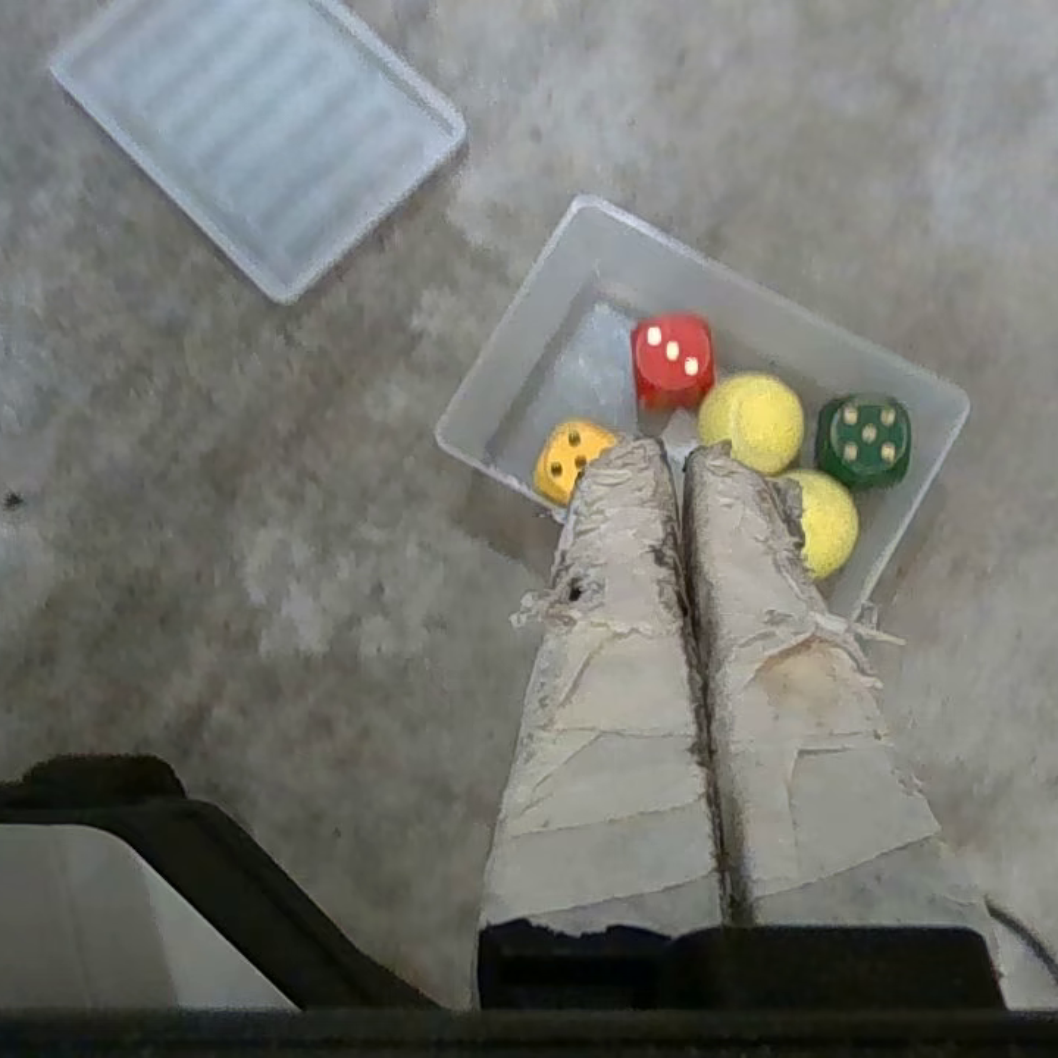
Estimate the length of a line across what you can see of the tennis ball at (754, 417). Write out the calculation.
Real span: about 6.1 cm
Opposite edges: (709, 395), (801, 441)
Span in the image = sqrt((801 - 709)^2 + (441 - 395)^2) = 103 px
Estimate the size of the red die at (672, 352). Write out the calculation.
Real span: about 5.6 cm
Opposite edges: (669, 314), (677, 406)
Span in the image = sqrt((677 - 669)^2 + (406 - 314)^2) = 92 px
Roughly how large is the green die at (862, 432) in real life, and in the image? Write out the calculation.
Real span: about 5.6 cm
Opposite edges: (862, 394), (862, 488)
Span in the image = 488 - 394 = 94 px
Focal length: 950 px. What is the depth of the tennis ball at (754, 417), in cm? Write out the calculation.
Depth = focal length * real span / span in the image = 950 * 6.1 / 103 = 56.3 cm
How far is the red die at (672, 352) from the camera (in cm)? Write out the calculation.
Depth = focal length * real span / span in the image = 950 * 5.6 / 92 = 57.8 cm
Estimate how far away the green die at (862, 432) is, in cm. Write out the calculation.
Depth = focal length * real span / span in the image = 950 * 5.6 / 94 = 56.6 cm
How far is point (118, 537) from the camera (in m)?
0.64
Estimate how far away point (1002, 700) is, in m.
0.59
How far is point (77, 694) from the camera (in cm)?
62.5
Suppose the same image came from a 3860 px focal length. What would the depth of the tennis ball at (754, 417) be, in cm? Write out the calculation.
Depth = focal length * real span / span in the image = 3860 * 6.1 / 103 = 228.6 cm
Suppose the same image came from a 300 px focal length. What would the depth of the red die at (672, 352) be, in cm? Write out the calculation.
Depth = focal length * real span / span in the image = 300 * 5.6 / 92 = 18.3 cm
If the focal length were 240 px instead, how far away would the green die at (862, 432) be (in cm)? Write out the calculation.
Depth = focal length * real span / span in the image = 240 * 5.6 / 94 = 14.3 cm
